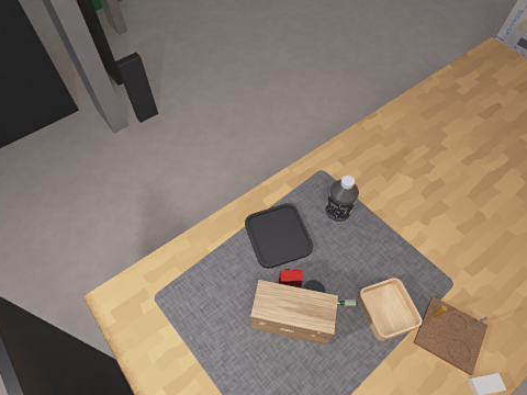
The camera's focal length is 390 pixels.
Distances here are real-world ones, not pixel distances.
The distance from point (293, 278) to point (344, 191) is 23.9cm.
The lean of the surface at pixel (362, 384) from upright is 87 degrees.
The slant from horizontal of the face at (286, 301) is 0 degrees.
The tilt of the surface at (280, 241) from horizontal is 0 degrees.
